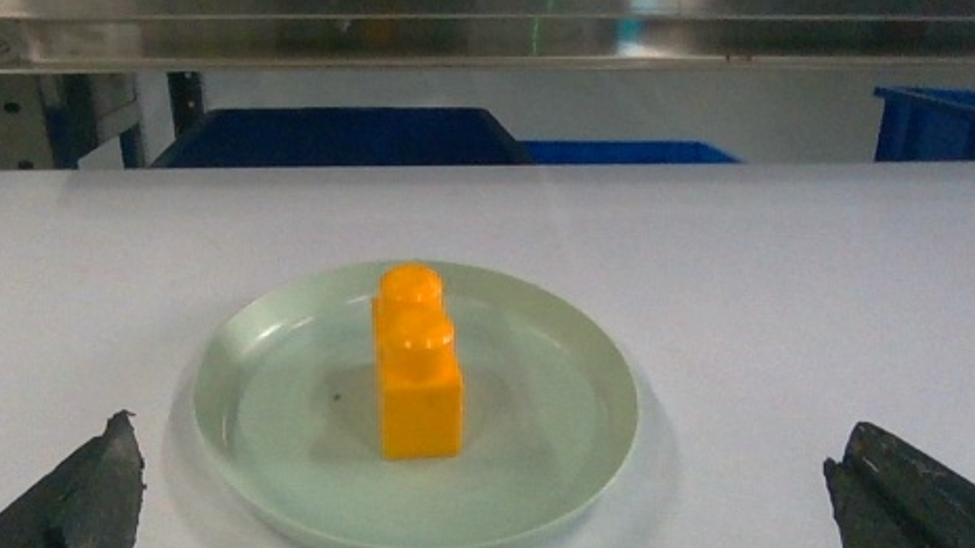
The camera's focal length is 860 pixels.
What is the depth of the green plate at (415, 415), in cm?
33.3
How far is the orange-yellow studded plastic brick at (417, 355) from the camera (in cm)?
32.4
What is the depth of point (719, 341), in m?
0.415
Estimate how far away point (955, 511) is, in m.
0.082
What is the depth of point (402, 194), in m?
0.545
